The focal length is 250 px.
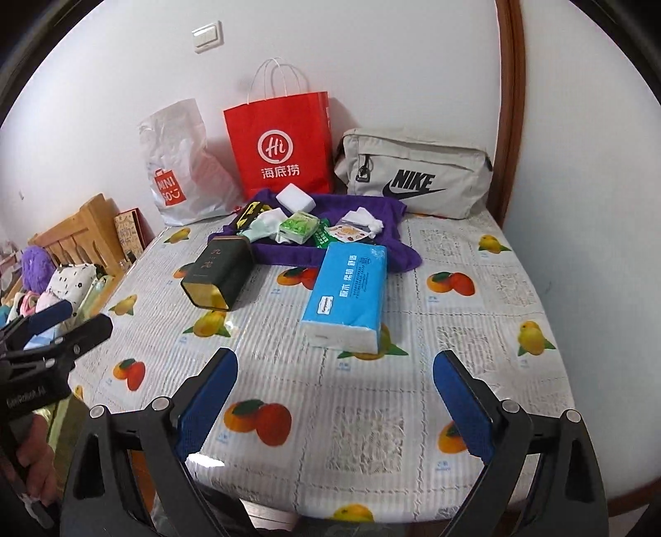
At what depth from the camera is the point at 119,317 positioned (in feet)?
1.231

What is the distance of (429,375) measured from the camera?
11.01 inches

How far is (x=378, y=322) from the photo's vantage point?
11.32 inches

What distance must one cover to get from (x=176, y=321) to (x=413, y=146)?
0.585 meters

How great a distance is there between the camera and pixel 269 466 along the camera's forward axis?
212 mm

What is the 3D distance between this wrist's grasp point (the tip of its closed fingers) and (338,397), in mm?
172

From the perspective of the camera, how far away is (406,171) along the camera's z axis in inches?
19.58

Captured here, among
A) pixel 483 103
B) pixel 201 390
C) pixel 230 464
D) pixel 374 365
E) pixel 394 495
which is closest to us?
pixel 201 390

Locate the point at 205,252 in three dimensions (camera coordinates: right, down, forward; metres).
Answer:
(-0.224, -0.049, 0.396)

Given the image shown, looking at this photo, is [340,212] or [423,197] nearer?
[423,197]

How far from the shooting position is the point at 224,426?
24.6 centimetres

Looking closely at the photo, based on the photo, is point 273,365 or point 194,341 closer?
point 273,365

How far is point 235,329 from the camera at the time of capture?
0.354 m

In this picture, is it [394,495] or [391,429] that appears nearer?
[394,495]

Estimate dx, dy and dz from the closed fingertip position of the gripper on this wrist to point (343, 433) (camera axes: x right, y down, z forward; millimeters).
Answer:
(7, 128, 110)

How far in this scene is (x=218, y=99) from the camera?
1.708 feet

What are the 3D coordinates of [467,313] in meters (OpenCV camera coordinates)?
(0.197, 0.048, 0.343)

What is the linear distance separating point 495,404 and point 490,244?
1.609 feet

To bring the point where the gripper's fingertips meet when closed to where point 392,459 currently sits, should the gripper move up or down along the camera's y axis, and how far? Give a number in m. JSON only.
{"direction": "down", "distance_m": 0.148}

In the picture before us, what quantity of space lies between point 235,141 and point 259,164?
85 millimetres

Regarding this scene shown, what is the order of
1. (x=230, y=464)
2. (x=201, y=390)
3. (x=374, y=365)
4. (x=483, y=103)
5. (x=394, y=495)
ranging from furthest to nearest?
(x=483, y=103) → (x=374, y=365) → (x=230, y=464) → (x=394, y=495) → (x=201, y=390)

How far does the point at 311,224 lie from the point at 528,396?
456mm

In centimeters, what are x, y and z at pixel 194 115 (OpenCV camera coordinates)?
(-33.0, -38.8, 43.3)

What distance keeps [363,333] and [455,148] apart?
464 millimetres

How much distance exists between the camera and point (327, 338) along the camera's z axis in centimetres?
30.6

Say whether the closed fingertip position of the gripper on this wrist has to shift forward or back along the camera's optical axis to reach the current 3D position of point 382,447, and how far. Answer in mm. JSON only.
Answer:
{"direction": "forward", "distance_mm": 94}

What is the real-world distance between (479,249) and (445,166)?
198 millimetres
